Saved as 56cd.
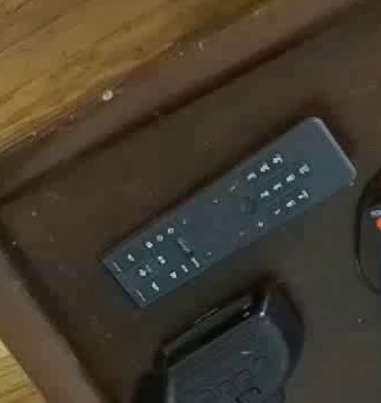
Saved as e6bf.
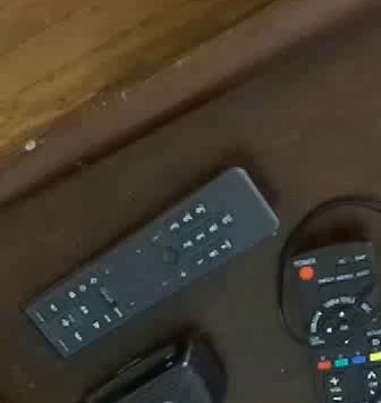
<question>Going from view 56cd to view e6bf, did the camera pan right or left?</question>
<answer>Right.</answer>
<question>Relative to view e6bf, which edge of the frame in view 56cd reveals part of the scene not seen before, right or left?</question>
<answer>Left.</answer>
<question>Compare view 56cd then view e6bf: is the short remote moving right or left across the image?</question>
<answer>Left.</answer>
